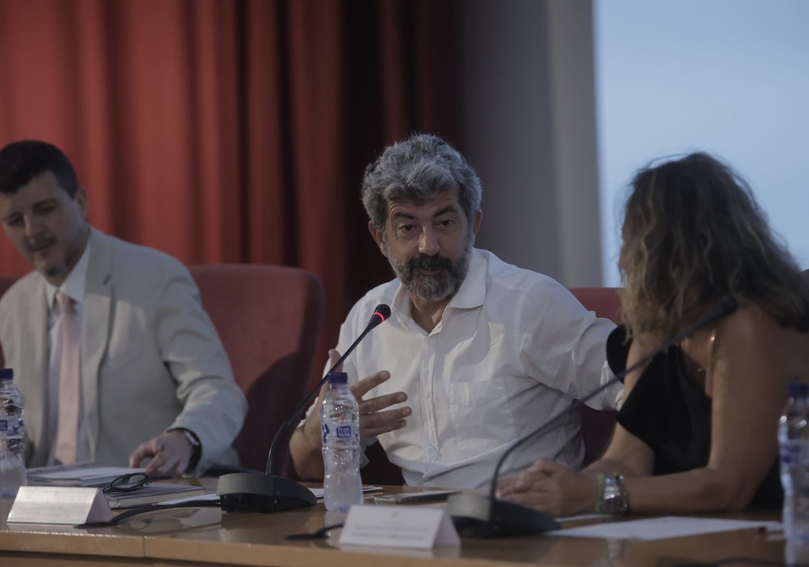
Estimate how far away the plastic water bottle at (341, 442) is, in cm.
514.0
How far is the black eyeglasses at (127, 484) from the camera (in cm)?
534.0
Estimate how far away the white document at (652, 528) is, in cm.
482.7
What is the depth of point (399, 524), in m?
4.750
